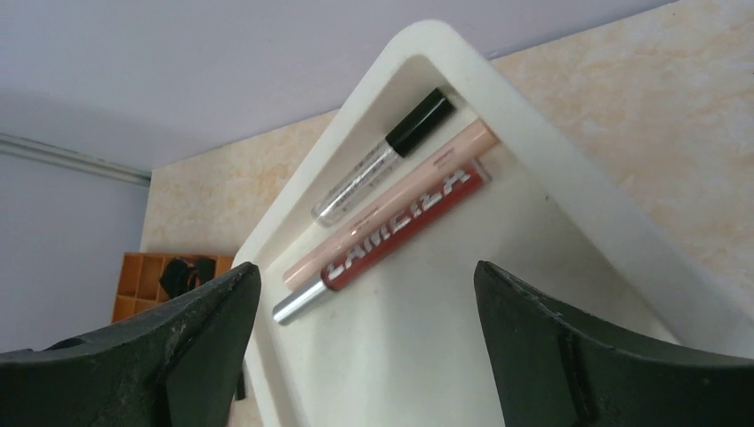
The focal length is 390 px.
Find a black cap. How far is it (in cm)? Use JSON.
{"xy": [425, 117], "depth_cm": 17.7}
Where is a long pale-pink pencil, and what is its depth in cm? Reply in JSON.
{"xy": [475, 140], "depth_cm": 16.1}
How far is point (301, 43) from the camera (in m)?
0.448
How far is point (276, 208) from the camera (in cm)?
21.5
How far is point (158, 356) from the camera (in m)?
0.077
